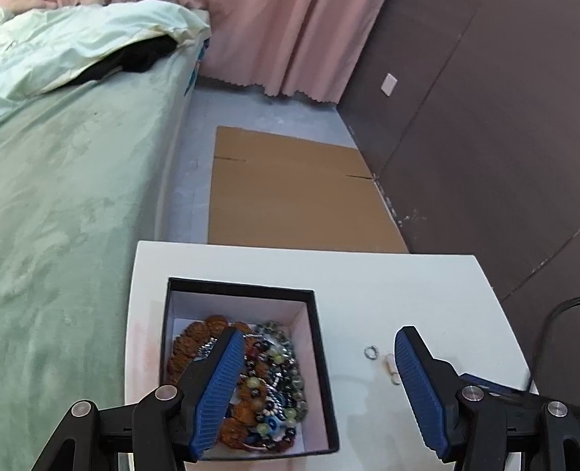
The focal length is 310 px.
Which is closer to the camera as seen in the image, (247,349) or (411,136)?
(247,349)

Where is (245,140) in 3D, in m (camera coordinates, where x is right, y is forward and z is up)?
(-0.184, 1.208, 0.385)

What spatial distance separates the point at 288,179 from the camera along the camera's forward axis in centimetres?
111.1

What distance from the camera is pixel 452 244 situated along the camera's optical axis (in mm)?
837

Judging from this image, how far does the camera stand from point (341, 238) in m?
0.979

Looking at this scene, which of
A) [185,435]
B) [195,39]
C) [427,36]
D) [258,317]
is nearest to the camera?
[185,435]

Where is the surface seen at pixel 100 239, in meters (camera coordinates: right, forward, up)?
(-0.183, 0.257, -0.002)

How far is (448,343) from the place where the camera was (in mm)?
282

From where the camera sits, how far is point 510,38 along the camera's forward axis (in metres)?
0.586

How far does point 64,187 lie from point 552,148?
36.03 inches

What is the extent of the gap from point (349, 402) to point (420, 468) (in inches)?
3.57

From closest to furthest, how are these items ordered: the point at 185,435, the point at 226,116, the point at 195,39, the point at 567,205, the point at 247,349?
1. the point at 185,435
2. the point at 247,349
3. the point at 567,205
4. the point at 195,39
5. the point at 226,116

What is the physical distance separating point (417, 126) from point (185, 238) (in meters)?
0.873

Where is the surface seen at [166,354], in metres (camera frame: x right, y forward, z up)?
(-0.077, 0.170, -0.072)

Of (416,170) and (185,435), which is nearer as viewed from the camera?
(185,435)

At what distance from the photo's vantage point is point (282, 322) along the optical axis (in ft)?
0.784

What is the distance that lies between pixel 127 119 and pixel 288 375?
417mm

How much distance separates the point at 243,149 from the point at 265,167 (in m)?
0.134

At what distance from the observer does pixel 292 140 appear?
4.293ft

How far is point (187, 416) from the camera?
68 millimetres

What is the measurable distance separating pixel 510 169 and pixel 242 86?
4.603ft

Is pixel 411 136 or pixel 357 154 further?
pixel 357 154

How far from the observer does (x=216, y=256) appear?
0.921ft
